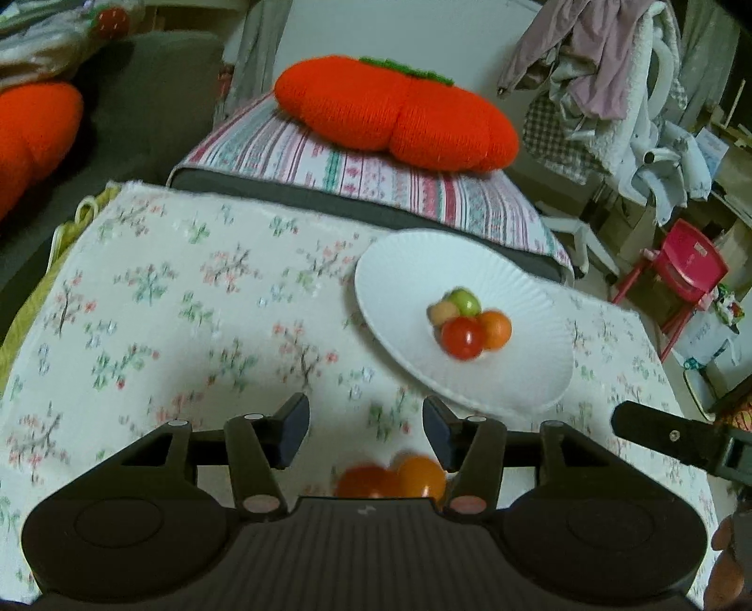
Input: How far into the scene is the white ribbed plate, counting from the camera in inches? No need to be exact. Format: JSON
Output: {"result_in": 13}
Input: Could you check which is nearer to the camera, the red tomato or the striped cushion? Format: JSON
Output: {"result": "red tomato"}
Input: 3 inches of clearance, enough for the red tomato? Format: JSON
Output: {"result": true}
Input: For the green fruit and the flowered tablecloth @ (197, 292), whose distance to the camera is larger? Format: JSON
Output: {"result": "green fruit"}
